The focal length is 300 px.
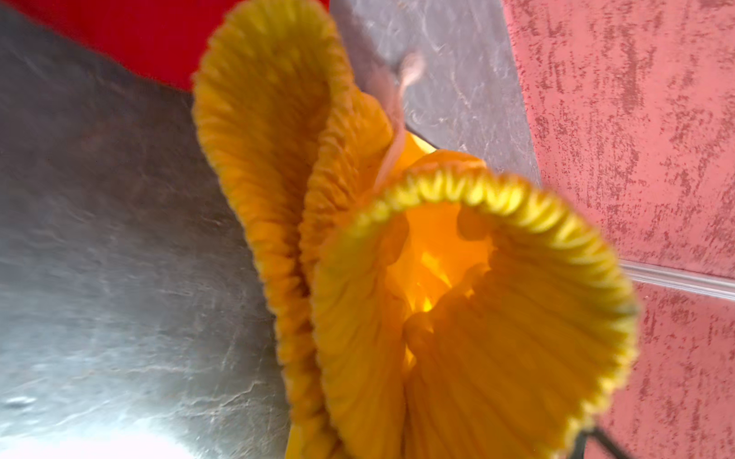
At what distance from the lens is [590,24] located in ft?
1.132

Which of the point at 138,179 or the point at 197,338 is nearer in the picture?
the point at 138,179

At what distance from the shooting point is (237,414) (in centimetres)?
17.5

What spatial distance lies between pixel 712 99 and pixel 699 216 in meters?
0.257

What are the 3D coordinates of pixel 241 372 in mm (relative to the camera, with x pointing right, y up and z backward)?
(-69, -75, -173)

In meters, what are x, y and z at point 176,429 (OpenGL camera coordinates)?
(-0.092, -0.091, -0.152)

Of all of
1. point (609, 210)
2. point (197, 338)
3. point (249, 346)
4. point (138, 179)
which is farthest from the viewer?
point (609, 210)

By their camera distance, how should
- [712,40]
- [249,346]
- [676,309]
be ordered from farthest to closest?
1. [676,309]
2. [712,40]
3. [249,346]

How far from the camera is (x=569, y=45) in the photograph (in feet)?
1.233

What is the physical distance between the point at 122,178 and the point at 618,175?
66.1cm

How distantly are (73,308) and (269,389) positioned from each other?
0.105 metres

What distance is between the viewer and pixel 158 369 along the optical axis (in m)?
0.143

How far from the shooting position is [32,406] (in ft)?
0.379

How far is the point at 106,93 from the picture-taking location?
11.8cm

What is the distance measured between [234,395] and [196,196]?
0.104 metres

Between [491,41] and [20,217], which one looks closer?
[20,217]

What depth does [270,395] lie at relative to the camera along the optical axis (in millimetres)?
189

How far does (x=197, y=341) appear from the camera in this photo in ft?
0.503

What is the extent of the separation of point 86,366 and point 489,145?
390 millimetres

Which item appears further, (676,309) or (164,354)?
(676,309)

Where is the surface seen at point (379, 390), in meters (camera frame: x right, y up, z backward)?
(0.003, -0.035, -0.071)

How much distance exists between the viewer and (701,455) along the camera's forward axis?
0.545 meters

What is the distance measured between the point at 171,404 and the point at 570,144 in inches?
23.71
